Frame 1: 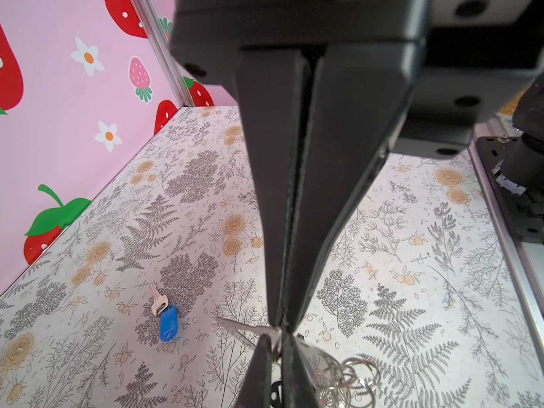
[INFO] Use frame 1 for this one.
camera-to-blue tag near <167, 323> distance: 0.286 m.
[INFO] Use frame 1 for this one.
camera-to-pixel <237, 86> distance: 0.064 m.
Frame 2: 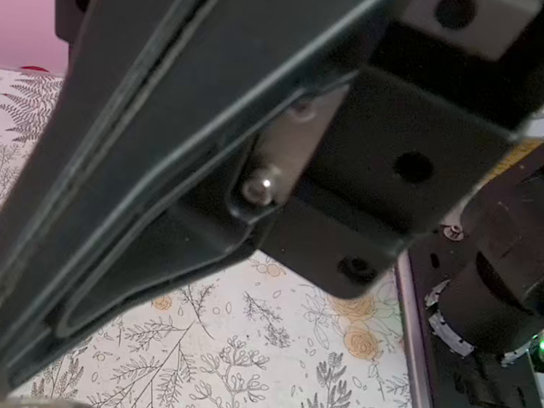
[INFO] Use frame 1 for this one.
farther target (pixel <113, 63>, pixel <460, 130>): Pixel <113, 63>.
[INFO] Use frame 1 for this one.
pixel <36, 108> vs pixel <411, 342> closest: Pixel <411, 342>.
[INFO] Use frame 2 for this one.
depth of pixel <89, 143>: 0.068 m.
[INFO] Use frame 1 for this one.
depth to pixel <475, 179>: 0.353 m.
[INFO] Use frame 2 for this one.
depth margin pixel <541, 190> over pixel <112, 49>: 0.309 m.
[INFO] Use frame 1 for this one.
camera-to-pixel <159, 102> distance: 0.690 m.
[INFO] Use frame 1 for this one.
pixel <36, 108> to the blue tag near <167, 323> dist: 0.452 m.
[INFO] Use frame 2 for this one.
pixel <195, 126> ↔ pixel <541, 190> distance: 0.349 m.
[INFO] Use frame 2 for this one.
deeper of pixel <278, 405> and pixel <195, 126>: Pixel <278, 405>.
